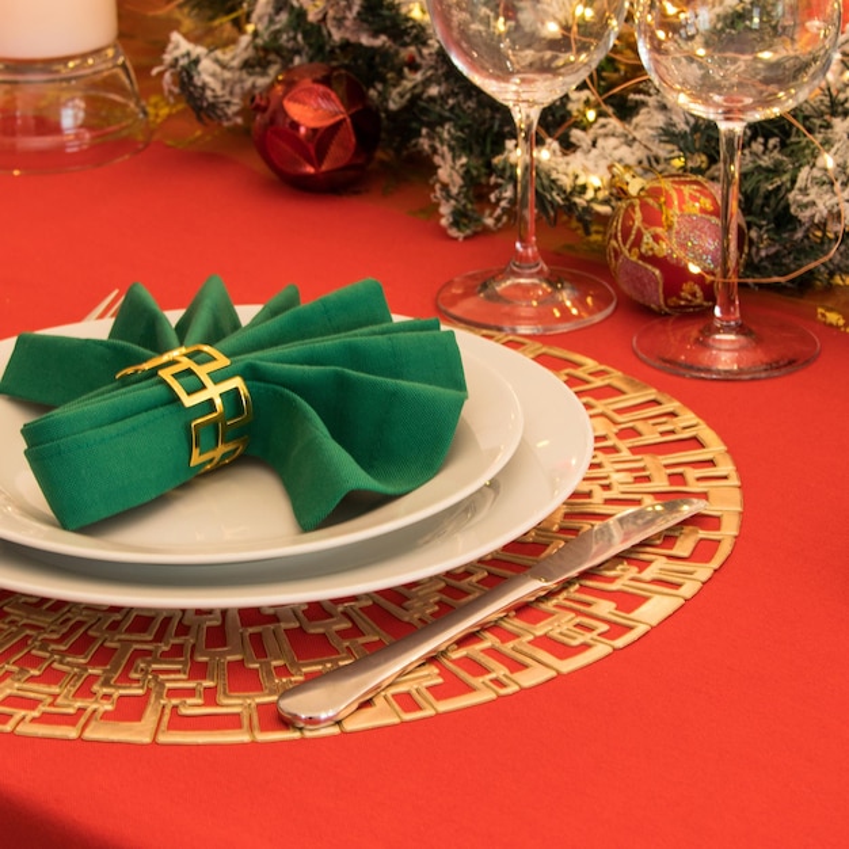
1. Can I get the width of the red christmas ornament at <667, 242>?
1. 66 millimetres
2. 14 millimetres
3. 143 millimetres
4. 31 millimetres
1
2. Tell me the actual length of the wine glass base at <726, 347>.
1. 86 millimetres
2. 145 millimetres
1
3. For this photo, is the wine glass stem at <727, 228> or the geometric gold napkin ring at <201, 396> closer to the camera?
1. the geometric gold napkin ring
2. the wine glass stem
1
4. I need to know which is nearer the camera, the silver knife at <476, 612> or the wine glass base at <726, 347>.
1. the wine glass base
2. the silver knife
2
